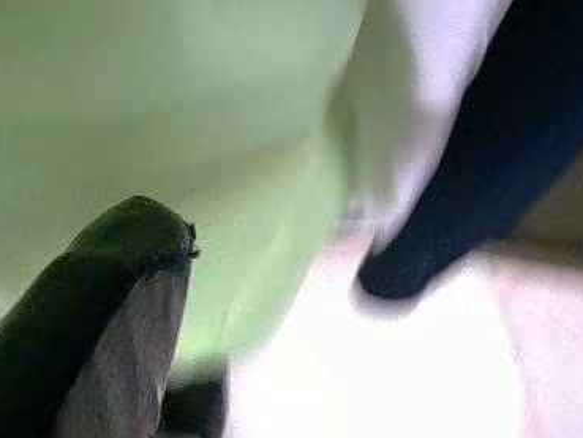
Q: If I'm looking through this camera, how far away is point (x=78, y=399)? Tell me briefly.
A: Point (x=78, y=399) appears at a camera distance of 6.3 centimetres.
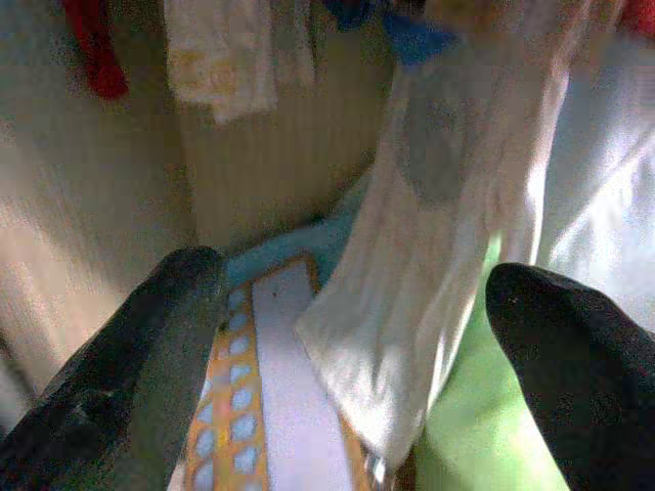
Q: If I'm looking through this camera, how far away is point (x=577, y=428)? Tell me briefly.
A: Point (x=577, y=428) appears at a camera distance of 7.1 centimetres.
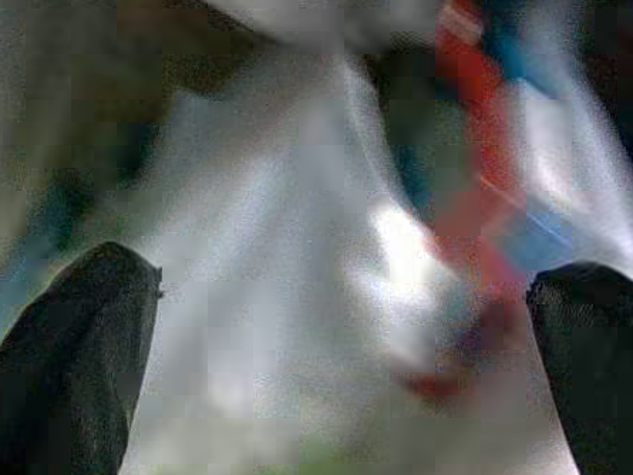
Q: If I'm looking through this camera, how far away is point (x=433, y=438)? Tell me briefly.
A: Point (x=433, y=438) appears at a camera distance of 11.4 centimetres.
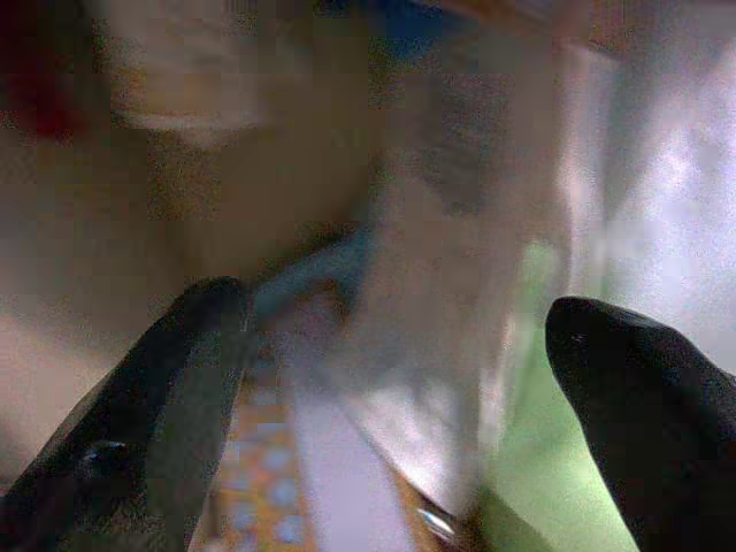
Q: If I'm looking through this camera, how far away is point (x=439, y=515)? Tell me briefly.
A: Point (x=439, y=515) appears at a camera distance of 39.3 centimetres.
